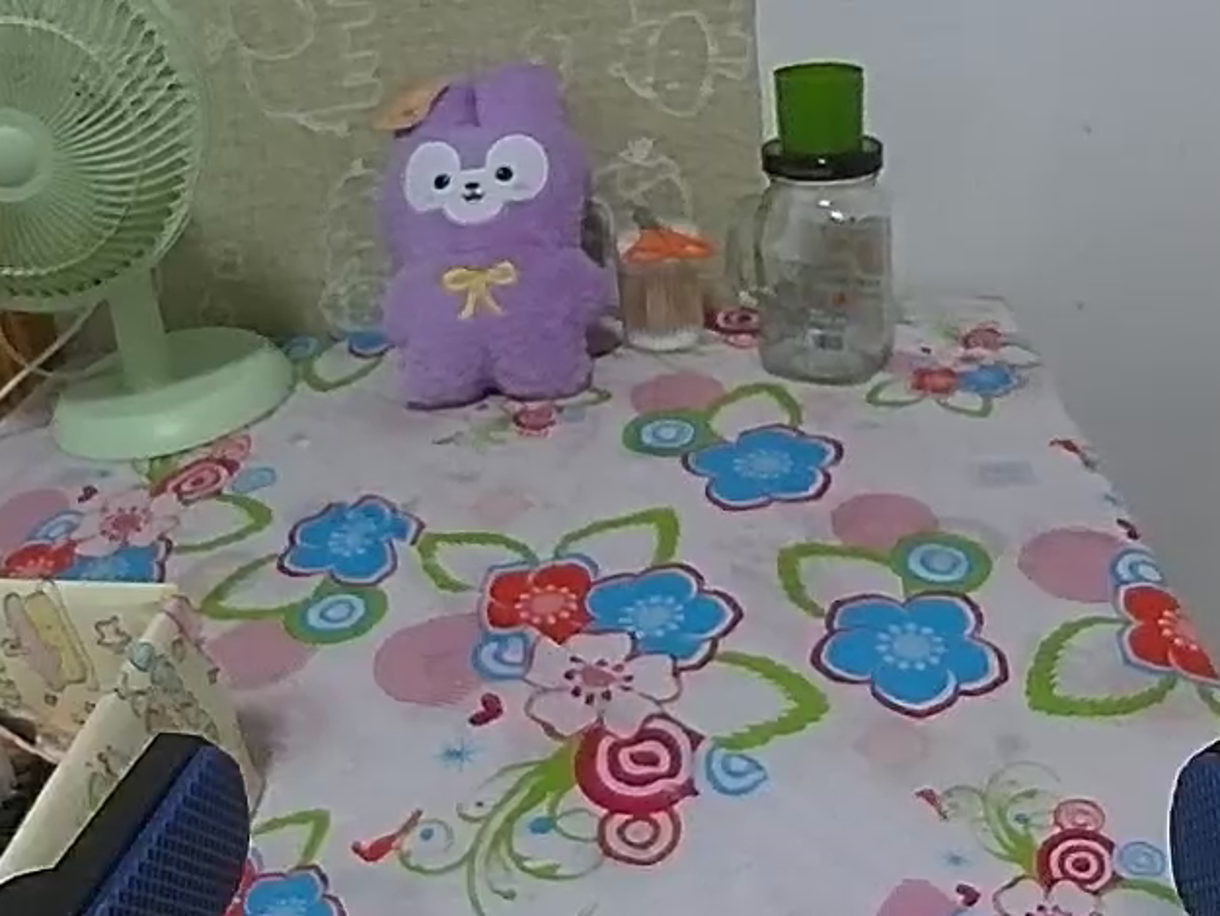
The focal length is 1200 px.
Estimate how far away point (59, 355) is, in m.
0.851
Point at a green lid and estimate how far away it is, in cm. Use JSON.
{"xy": [817, 96], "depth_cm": 66.0}
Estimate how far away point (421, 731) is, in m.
0.459
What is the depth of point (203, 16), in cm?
75.3
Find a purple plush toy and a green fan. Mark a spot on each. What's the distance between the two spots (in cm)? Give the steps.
Purple plush toy: at (494, 299), depth ≈ 70.6 cm
Green fan: at (28, 96), depth ≈ 55.3 cm
Gap in the image plane ≈ 25.7 cm
Depth gap = 70.6 - 55.3 = 15.3 cm
Total distance = √(gap in the image plane² + depth gap²) = √(25.7² + 15.3²) = 29.9 cm
